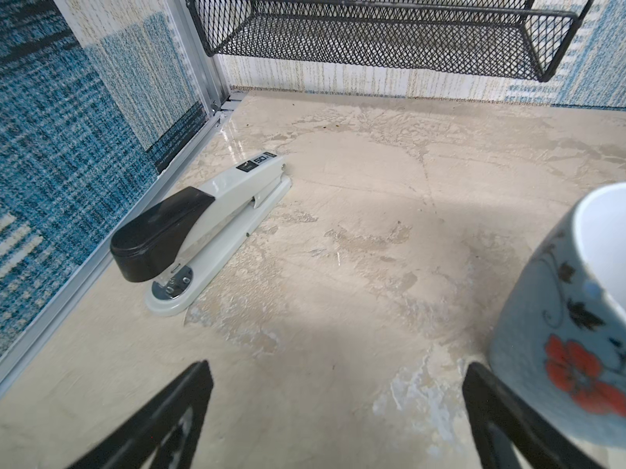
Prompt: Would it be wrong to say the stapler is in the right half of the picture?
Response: Yes.

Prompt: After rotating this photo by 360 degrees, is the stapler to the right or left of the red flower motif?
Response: Left.

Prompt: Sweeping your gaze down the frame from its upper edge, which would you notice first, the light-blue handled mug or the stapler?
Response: The stapler.

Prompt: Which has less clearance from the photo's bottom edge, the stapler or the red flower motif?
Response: The red flower motif.

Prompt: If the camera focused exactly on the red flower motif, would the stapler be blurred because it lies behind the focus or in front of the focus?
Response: Behind the focus.

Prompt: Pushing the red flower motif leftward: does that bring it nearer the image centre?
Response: Yes.

